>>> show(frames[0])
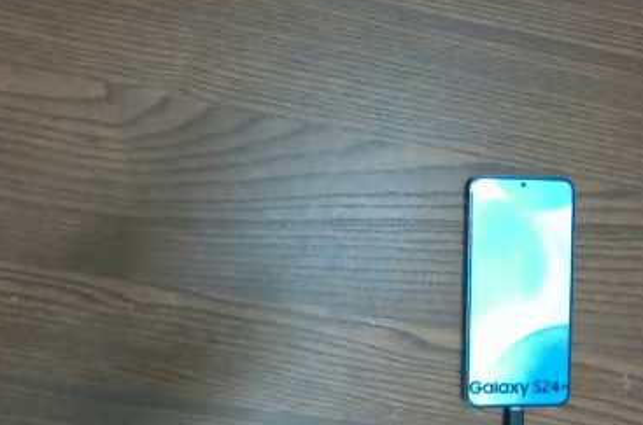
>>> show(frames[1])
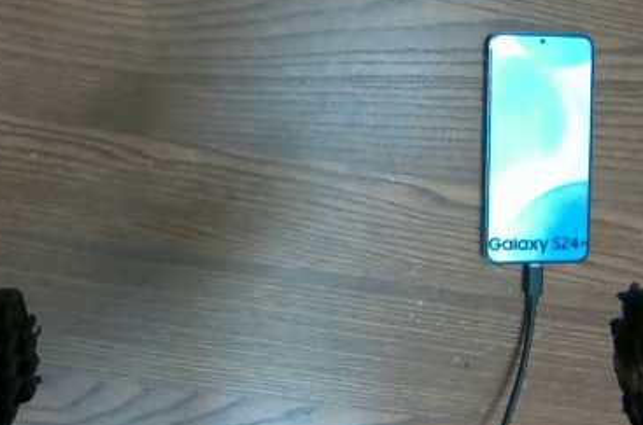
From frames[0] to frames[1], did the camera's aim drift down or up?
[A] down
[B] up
A
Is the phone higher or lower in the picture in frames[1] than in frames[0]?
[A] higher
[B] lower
A
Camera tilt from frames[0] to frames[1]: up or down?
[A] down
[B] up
A
